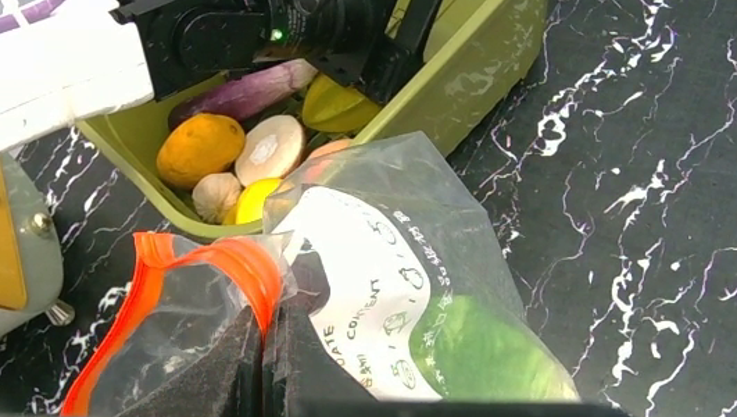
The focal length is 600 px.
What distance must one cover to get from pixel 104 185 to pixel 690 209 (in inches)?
22.06

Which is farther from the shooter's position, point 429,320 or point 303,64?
point 303,64

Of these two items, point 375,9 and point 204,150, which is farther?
point 204,150

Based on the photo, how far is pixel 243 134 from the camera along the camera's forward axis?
0.556 metres

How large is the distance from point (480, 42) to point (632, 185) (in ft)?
0.605

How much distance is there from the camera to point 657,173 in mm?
512

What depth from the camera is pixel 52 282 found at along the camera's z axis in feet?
1.780

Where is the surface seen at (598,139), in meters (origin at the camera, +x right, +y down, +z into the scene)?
(0.192, -0.057, 0.536)

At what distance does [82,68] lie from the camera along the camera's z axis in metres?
0.303

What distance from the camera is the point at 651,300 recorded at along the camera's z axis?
469mm

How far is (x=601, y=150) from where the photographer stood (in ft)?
1.743

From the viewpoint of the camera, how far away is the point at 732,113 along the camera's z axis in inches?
20.50

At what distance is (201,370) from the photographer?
0.097m

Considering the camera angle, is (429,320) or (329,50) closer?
(429,320)

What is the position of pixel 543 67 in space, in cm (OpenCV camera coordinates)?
(15.7, -12.8, 58.0)

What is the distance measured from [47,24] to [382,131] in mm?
201

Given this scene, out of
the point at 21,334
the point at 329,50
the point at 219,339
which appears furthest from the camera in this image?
the point at 21,334

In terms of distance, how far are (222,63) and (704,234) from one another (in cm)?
37.6

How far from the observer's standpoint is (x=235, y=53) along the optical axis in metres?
0.368

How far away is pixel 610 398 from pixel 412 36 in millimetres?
301

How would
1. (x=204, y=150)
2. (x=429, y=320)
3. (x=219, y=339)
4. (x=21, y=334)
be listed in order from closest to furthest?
(x=219, y=339), (x=429, y=320), (x=204, y=150), (x=21, y=334)

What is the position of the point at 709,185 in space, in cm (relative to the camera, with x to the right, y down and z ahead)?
(26.2, -1.7, 49.8)

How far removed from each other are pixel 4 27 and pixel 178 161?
24.6 centimetres
